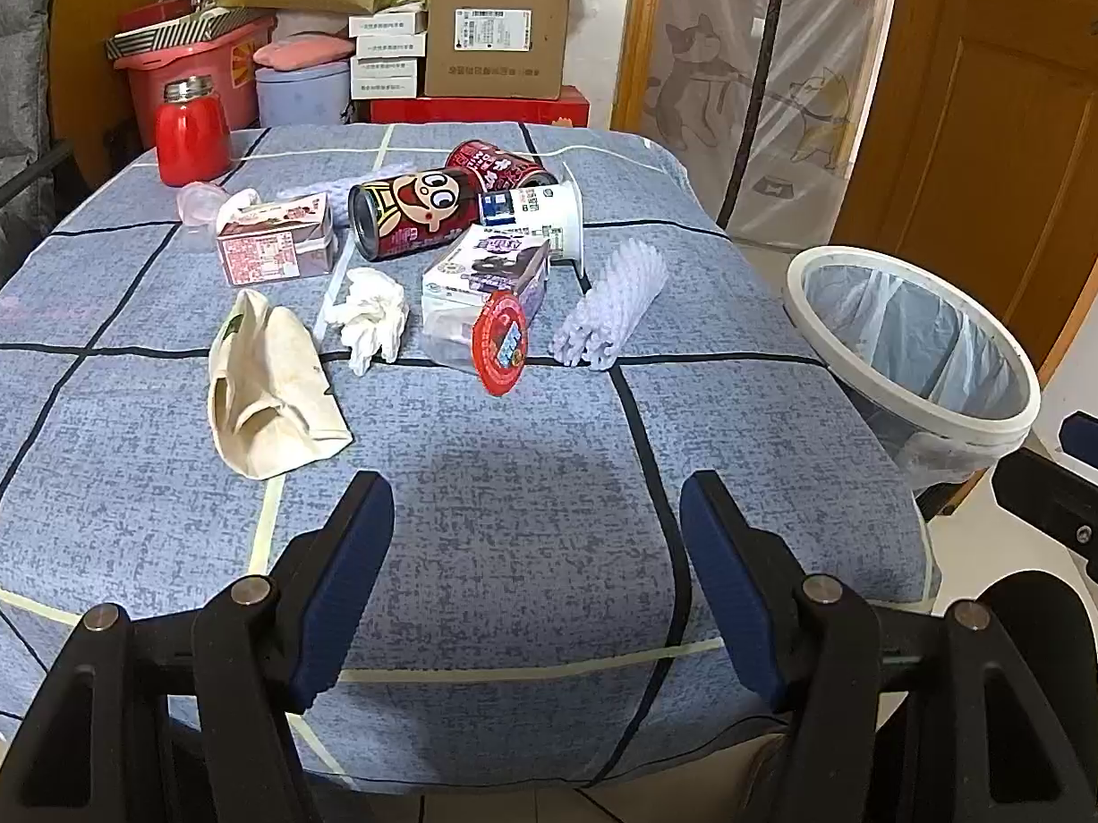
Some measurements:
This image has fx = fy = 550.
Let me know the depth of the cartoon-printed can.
About 34.0cm.
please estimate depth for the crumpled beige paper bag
About 22.6cm.
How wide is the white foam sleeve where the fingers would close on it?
About 3.2cm.
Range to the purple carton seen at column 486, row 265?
About 29.2cm.
